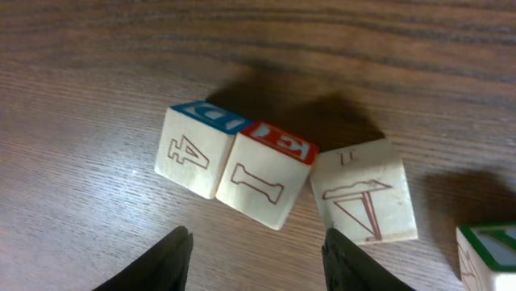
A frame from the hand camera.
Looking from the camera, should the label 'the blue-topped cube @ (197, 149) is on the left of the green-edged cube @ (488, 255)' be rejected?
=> no
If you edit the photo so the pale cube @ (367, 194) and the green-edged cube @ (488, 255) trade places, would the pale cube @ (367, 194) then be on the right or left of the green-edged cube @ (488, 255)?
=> right
